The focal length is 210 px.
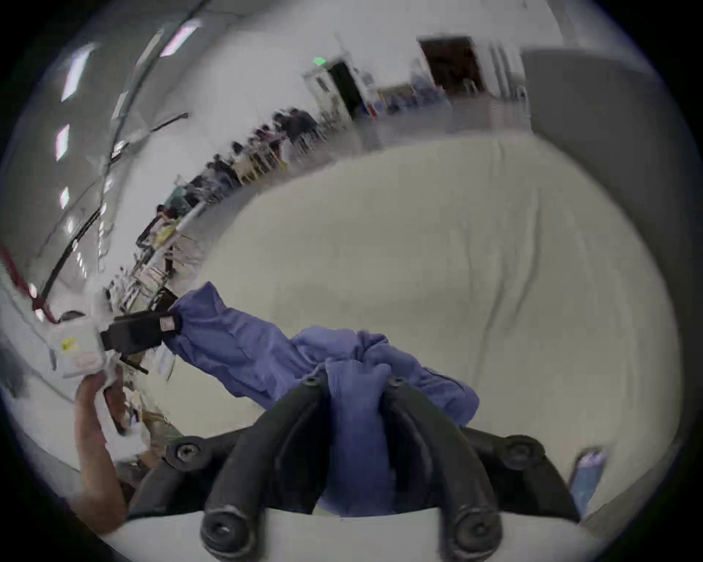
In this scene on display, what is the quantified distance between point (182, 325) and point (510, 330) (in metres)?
0.523

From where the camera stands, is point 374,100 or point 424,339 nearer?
point 424,339

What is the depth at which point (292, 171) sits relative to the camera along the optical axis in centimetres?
358.9

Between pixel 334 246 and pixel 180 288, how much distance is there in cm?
357.9

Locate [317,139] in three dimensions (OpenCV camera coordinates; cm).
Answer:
(-87.0, -369.3, 456.8)

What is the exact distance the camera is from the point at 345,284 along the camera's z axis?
19.74 inches

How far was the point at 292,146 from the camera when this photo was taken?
12.743 feet

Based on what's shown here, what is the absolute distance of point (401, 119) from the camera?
11.732ft

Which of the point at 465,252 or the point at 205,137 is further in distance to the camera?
the point at 205,137

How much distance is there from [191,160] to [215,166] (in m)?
4.254

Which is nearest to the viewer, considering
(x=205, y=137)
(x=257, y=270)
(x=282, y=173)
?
(x=257, y=270)

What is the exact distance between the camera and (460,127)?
235.3 cm

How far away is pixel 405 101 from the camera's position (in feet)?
13.137

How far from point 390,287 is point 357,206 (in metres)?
0.383

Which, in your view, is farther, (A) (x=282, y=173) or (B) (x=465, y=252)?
(A) (x=282, y=173)

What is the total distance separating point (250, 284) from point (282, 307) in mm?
219

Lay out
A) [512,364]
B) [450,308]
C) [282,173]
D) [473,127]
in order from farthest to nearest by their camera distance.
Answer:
[282,173] → [473,127] → [450,308] → [512,364]

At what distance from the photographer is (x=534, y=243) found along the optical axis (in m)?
0.353

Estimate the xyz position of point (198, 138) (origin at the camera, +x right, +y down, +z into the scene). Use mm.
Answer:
(-6051, -5664, 5443)

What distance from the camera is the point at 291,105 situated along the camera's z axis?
4.830 meters

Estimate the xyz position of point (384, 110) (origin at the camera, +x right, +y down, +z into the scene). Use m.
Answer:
(0.932, -4.839, 4.571)

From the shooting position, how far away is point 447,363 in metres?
0.308

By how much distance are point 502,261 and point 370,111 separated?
660.7 cm
